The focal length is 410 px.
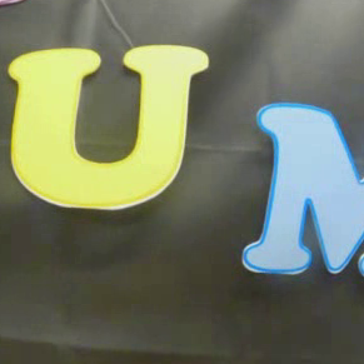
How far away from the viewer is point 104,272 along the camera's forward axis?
0.67 meters

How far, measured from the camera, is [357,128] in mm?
710

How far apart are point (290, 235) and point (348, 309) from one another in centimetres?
19.0

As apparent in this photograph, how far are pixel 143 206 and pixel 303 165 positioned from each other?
297mm

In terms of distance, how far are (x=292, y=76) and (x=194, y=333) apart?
1.865 feet

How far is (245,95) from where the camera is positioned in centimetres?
72.1

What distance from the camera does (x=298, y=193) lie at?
69.0cm

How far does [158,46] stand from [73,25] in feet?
0.60

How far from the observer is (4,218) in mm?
677

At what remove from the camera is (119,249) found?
0.67 meters

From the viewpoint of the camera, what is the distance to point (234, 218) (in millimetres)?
683

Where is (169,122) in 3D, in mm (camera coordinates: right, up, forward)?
(-20, 121, 702)

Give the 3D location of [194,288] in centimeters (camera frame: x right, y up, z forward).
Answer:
(2.4, -20.6, 66.4)

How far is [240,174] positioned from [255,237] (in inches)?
4.92

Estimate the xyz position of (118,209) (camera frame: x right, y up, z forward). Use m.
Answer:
(-0.109, -0.053, 0.682)

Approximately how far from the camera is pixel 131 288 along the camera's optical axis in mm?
663

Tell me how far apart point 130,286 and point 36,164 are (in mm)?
300

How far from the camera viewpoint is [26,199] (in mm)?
683
